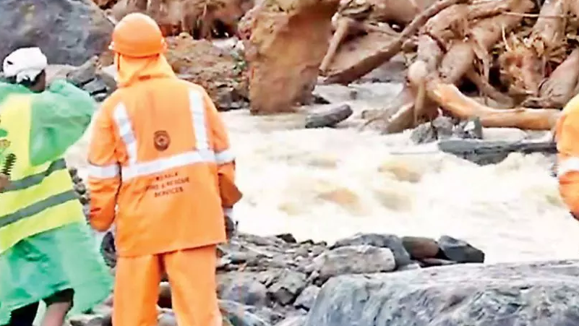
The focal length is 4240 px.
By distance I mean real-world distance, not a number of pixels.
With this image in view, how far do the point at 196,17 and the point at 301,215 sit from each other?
7.22 m

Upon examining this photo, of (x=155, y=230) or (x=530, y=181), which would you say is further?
(x=530, y=181)

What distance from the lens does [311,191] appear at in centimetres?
2524

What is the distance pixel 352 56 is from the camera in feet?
100.0

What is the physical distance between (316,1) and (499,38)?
1.32 metres

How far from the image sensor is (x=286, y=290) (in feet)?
64.2

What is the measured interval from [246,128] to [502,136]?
2310 millimetres

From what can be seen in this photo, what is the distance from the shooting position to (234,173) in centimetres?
1319

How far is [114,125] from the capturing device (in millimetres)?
13018

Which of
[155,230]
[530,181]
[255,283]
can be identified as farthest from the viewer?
[530,181]

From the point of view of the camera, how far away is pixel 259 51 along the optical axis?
28.6 meters

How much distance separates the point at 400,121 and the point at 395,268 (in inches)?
308

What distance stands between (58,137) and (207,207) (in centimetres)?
81

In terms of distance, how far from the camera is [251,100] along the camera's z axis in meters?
29.1

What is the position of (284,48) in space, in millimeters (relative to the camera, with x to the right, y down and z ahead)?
(-34, -774, 28713)

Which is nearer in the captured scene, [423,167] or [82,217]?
[82,217]

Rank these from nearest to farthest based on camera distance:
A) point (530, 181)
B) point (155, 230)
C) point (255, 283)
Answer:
point (155, 230), point (255, 283), point (530, 181)

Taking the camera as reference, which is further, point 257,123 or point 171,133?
point 257,123

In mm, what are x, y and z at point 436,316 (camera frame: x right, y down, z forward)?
(465, 483, 13371)

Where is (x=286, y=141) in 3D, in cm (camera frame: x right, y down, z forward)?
(-2, -14, 2735)

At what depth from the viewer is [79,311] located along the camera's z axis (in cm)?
1370

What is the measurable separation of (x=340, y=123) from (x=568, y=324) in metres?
15.5

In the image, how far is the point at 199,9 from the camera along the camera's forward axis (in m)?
31.5
